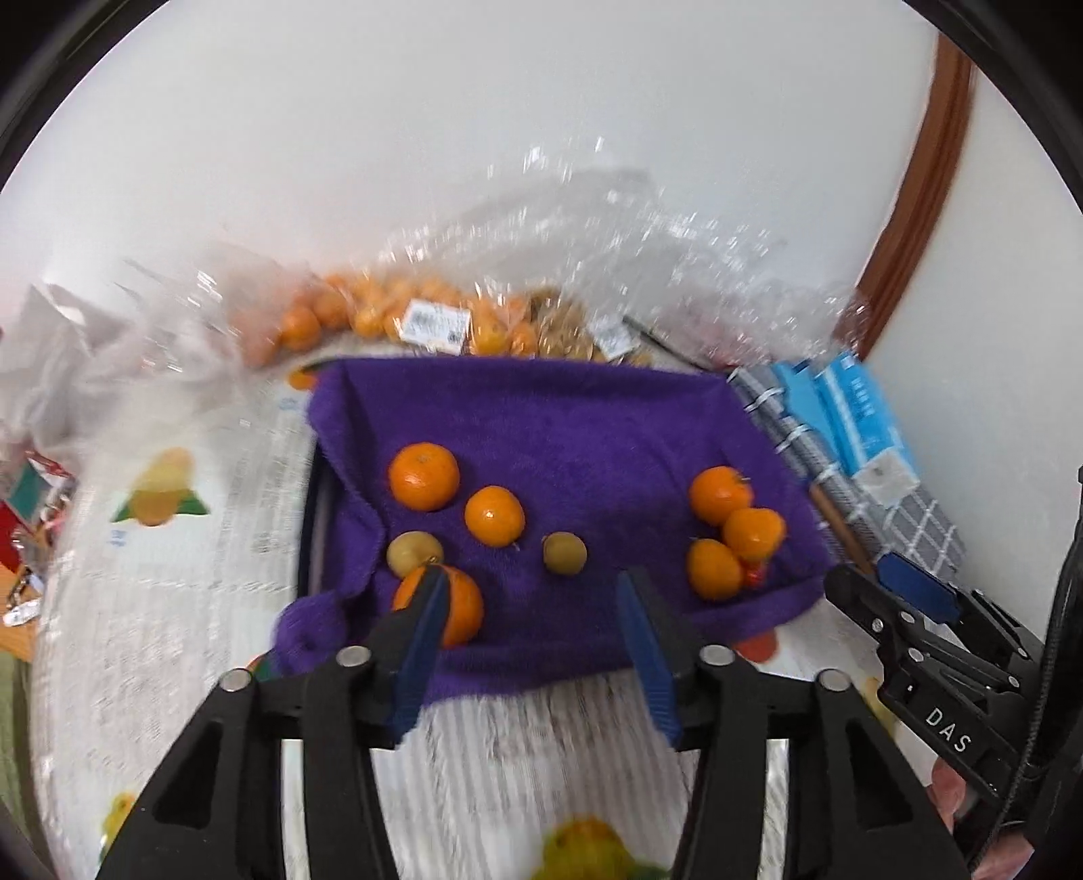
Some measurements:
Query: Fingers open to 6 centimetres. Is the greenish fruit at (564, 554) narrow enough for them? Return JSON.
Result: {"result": true}
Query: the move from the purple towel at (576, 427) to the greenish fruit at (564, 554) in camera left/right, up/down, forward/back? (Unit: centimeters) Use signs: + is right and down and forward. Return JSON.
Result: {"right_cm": -1.6, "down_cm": 7.7, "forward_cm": -8.8}
